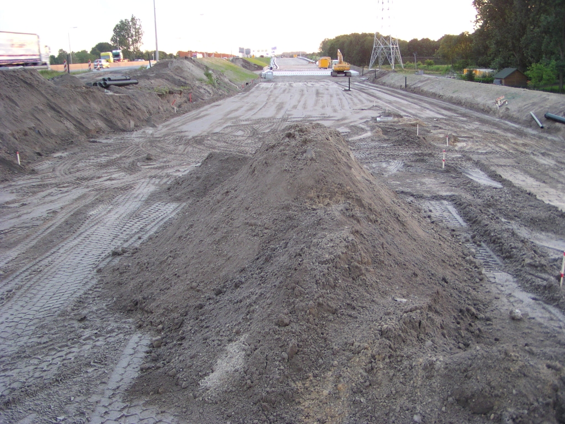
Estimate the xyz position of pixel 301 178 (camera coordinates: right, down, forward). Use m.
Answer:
(0.33, -0.60, 7.26)

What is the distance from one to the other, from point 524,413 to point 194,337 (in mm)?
3792

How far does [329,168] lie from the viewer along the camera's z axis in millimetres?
7469

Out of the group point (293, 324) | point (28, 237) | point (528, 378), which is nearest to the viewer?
point (528, 378)

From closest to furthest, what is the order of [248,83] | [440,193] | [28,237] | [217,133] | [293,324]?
[293,324] < [28,237] < [440,193] < [217,133] < [248,83]

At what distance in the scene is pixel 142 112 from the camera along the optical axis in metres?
24.1

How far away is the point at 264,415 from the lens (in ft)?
13.9

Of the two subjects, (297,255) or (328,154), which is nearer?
(297,255)

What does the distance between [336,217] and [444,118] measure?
19800 mm

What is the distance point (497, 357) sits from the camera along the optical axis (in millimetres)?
4125

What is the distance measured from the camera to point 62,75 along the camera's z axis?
26.7 metres

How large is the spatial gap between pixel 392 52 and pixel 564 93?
32652 mm

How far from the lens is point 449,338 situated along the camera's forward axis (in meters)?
5.16

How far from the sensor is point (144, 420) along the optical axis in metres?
4.49

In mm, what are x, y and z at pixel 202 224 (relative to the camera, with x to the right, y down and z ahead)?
(-1521, 246, 7812)

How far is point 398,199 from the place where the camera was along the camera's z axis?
367 inches

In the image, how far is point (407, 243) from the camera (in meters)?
6.95

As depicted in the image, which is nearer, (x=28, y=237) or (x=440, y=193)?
(x=28, y=237)

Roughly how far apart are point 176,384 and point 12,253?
20.2 ft

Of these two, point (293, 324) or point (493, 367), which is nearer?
point (493, 367)

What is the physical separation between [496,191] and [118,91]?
2128 centimetres

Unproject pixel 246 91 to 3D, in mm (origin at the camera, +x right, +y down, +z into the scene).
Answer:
(-3430, -11565, 39750)

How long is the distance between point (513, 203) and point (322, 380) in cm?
865
